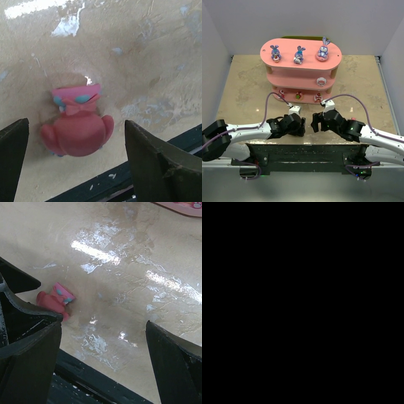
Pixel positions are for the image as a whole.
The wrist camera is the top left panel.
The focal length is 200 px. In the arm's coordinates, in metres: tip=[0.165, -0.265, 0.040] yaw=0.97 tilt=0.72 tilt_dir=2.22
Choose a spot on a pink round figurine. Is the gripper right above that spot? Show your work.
Pink round figurine: pixel (78, 130)
Going straight down, the gripper lands at: (74, 123)
Offset right in the image ~ 0.002 m
Offset up in the image ~ -0.005 m
Image right, in the arm's axes = (cos(yaw), sin(yaw)) = (cos(0.97), sin(0.97)) = (0.565, 0.825)
Image up, in the arm's axes = (-sin(yaw), cos(yaw)) = (-0.825, 0.565)
Move = offset right * image right + offset up * image up = 0.002 * (0.565, 0.825) + (-0.005) * (-0.825, 0.565) = (0.005, -0.001) m
Goal = tip + move = (0.165, -0.265) + (0.005, -0.001) = (0.170, -0.266) m
Distance to move = sqrt(0.005**2 + (-0.001)**2) = 0.005 m
Lined up (within 0.02 m)? 0.005 < 0.02, so yes
